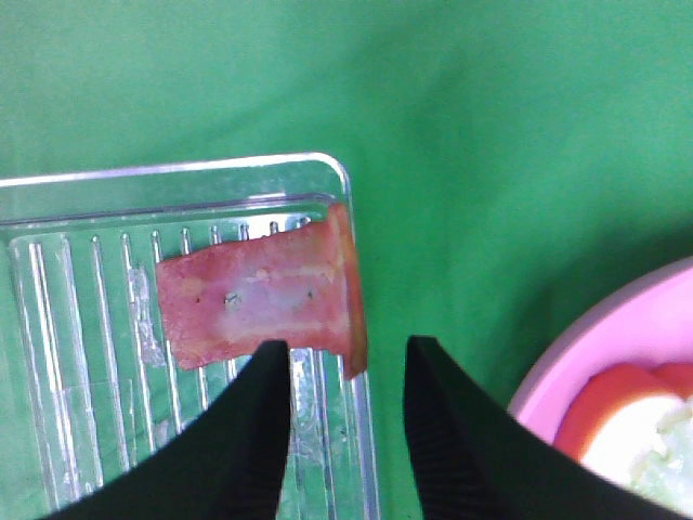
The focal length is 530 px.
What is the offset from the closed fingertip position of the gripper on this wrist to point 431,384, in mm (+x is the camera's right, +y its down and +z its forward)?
(17, -3, -17)

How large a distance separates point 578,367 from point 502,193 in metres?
0.067

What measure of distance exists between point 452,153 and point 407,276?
0.048 m

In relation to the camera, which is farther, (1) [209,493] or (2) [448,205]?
(2) [448,205]

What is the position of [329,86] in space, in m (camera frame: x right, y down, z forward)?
(-0.005, -0.054, 0.192)

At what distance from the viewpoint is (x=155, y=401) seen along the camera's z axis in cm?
20.3

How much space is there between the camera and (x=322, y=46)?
19.0cm

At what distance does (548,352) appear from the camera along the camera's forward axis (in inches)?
7.14

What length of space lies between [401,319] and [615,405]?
0.078 meters

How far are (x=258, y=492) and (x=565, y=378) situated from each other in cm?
13.1

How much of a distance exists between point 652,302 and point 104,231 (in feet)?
0.643

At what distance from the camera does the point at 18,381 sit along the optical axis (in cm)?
20.3

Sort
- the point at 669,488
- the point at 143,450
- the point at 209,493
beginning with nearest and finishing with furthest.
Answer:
the point at 209,493
the point at 669,488
the point at 143,450

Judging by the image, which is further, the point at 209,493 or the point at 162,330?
the point at 162,330

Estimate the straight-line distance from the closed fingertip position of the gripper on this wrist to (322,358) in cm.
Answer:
8.3

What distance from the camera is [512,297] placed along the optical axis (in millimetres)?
200

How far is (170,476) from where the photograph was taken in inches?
2.70

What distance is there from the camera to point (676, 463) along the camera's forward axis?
0.182 meters

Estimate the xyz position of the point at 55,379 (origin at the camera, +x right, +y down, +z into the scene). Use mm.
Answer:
(-108, 54, 203)

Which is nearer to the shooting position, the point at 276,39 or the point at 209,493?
the point at 209,493

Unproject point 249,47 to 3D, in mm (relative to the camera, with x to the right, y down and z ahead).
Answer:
(-34, -67, 190)

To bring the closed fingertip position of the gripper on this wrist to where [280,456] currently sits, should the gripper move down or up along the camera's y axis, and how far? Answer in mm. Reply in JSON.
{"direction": "down", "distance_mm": 19}

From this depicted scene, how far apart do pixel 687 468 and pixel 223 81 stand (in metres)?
0.208

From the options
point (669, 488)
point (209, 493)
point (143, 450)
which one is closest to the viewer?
point (209, 493)

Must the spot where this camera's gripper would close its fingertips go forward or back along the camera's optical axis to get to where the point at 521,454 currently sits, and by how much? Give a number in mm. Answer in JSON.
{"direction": "back", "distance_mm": 47}

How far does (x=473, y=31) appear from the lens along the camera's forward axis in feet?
0.624

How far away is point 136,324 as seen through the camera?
20.0cm
